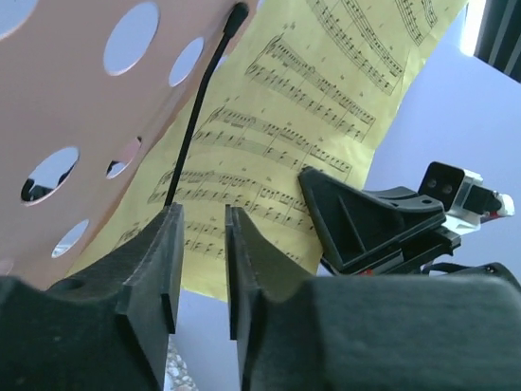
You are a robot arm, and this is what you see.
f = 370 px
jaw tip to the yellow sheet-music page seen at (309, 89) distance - 126 mm.
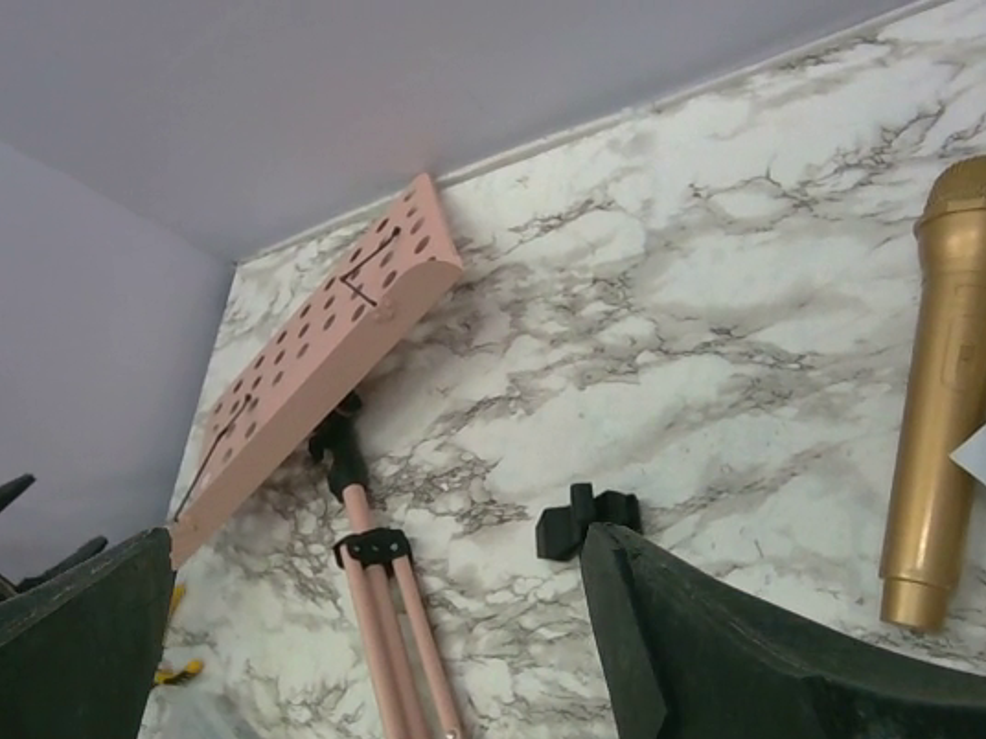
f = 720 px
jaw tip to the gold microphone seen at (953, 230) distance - 361 mm.
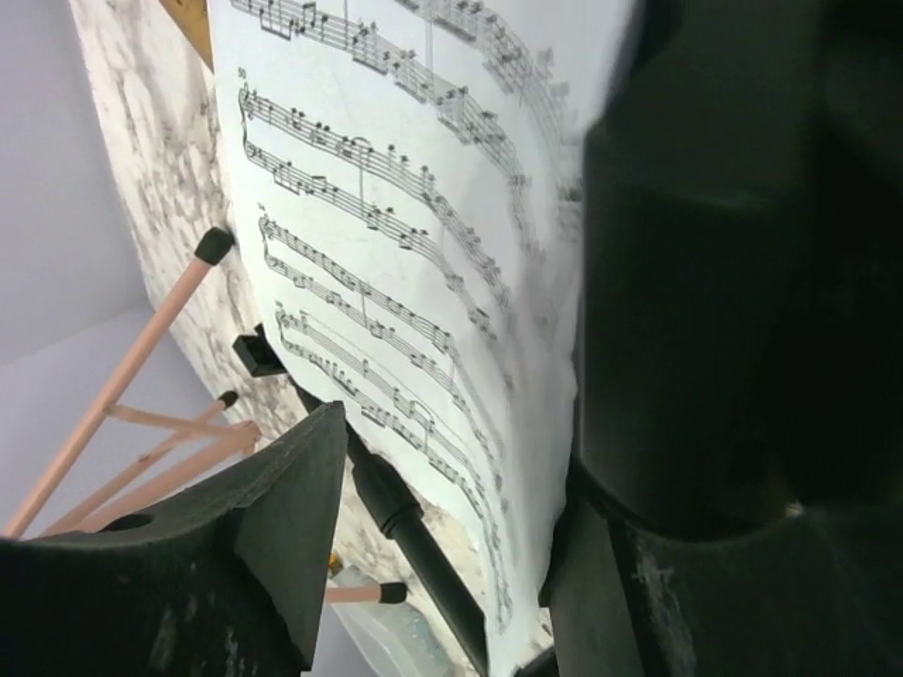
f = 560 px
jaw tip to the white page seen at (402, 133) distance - 82 mm.
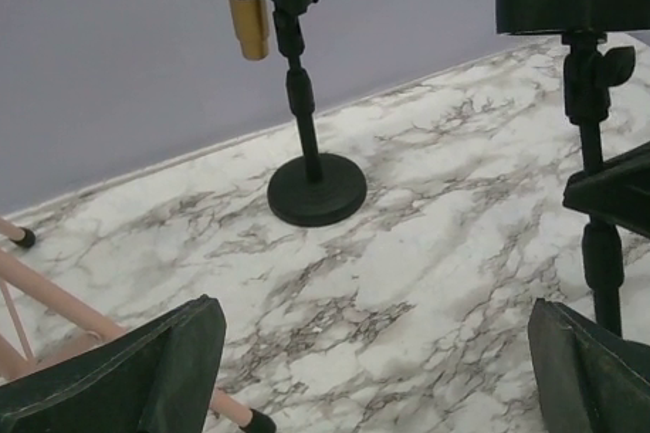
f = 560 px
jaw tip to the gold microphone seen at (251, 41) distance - 428 mm.
